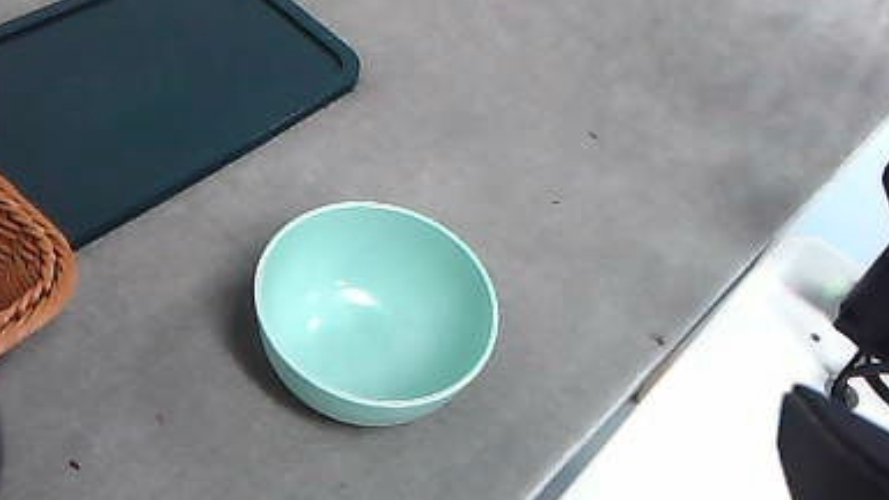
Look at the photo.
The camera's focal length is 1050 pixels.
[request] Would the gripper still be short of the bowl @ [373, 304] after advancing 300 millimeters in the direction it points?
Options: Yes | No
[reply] Yes
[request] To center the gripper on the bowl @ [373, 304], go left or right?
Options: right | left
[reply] left
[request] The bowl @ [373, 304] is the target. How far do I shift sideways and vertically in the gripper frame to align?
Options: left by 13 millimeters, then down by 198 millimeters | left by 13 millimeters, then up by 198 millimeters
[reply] left by 13 millimeters, then down by 198 millimeters
